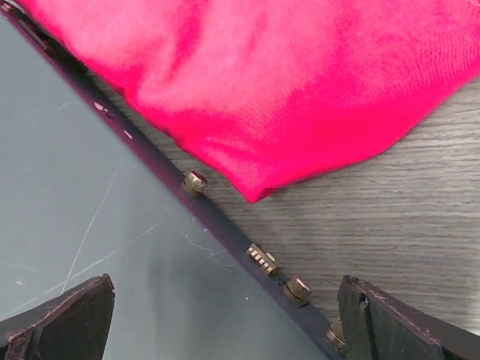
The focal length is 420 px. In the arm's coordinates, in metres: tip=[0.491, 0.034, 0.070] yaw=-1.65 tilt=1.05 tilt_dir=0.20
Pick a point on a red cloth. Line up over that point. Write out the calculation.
Red cloth: pixel (285, 83)
Spot straight below the gripper: (237, 289)
Offset right in the picture ≈ 0.013 m
Offset up in the picture ≈ 0.087 m
Picture right, in the arm's axes = (cos(yaw), sin(yaw)) = (cos(-1.65), sin(-1.65)) = (-0.079, -0.997)
Picture up, in the arm's axes = (-sin(yaw), cos(yaw)) = (0.997, -0.079)
Move = offset right × picture right + offset up × picture up = 0.013 × (-0.079, -0.997) + 0.087 × (0.997, -0.079) = (0.086, -0.020) m
New position = tip + move = (0.491, 0.034) + (0.086, -0.020) = (0.577, 0.014) m
Distance to move = √(0.086² + (-0.020)²) = 0.088 m
Lined up to begin with (within 0.02 m)? 0.088 ≥ 0.02, so no
